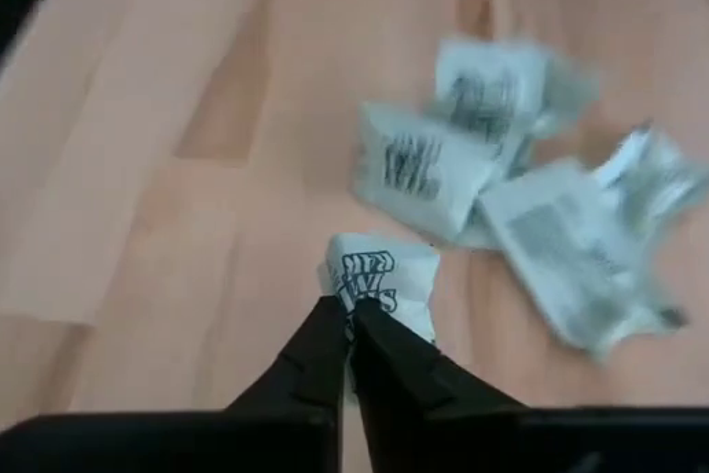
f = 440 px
Before I go further, how long is the packet @ (569, 245)?
56 millimeters
From where this photo was taken, how far away is the packet @ (569, 245)?
137 millimeters
